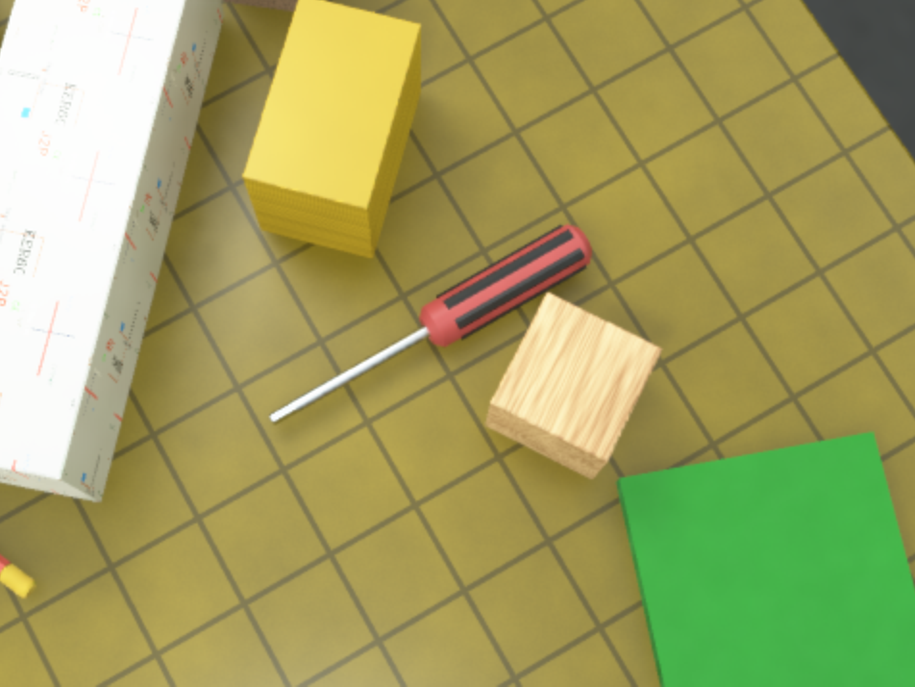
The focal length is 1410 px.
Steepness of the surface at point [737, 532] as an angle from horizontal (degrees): 0
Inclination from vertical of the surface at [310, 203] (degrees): 1
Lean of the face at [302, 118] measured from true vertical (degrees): 90
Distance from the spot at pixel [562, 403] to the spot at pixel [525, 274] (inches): 2.4
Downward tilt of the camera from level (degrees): 76
